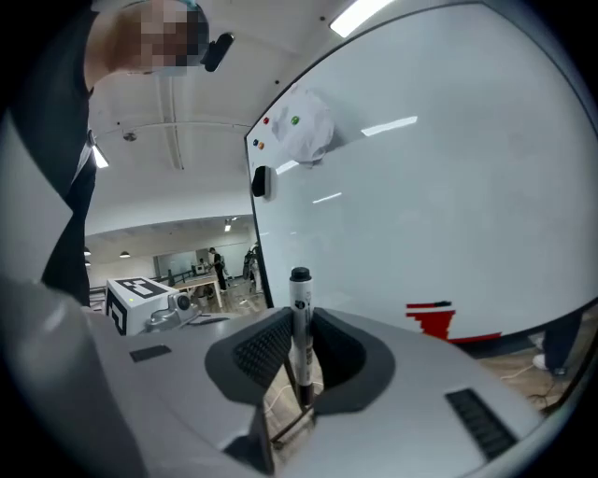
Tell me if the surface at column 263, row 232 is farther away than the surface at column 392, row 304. yes
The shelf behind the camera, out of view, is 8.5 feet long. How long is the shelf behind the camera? 8.5 feet
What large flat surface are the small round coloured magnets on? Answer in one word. Whiteboard
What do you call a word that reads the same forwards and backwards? A word that reads the same in both directions is called a palindrome.
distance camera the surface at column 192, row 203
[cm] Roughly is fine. 242 centimetres
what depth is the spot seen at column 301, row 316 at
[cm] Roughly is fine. 10 centimetres
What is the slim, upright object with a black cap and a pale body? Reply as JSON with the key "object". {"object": "marker"}
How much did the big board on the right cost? The photo can't show what the board cost.
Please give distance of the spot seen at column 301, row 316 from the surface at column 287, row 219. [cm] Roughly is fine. 38 centimetres
